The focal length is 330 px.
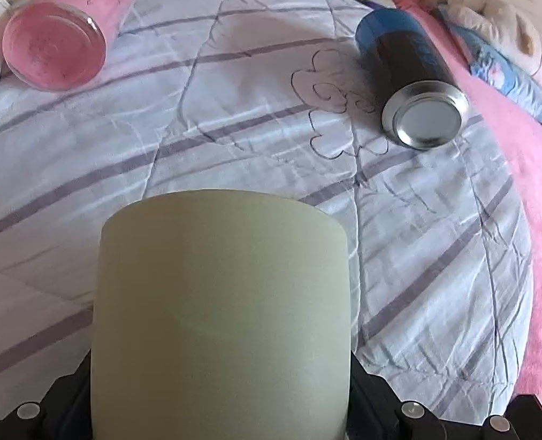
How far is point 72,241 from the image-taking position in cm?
12.3

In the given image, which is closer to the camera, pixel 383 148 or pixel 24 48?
pixel 24 48

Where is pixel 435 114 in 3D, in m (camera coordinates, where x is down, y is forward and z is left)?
(-0.070, 0.189, -0.109)

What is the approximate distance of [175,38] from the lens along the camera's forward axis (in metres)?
0.212

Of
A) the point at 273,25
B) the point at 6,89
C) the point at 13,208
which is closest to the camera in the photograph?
the point at 13,208

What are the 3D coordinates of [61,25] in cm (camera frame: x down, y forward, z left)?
(-11.0, 12.8, 10.5)

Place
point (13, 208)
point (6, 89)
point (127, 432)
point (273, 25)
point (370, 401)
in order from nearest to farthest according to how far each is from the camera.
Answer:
1. point (127, 432)
2. point (370, 401)
3. point (13, 208)
4. point (6, 89)
5. point (273, 25)

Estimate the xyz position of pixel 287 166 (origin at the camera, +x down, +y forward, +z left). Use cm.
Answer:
(-2.9, 17.5, -0.9)

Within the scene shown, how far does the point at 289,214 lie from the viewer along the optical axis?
7.6 centimetres

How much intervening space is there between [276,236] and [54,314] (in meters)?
0.099

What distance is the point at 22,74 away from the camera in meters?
0.145

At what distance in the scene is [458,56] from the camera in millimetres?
774

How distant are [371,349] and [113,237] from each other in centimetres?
11.9

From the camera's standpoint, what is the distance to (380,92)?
8.18 inches

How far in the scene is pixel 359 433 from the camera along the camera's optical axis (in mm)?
78

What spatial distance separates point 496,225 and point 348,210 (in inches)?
5.55

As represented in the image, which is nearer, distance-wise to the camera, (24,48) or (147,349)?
(147,349)

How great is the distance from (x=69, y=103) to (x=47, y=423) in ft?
0.559

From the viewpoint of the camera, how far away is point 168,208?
0.070 m

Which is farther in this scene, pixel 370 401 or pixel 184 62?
pixel 184 62

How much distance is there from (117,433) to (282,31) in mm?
293

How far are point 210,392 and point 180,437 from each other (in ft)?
0.040

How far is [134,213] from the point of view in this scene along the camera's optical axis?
0.073m
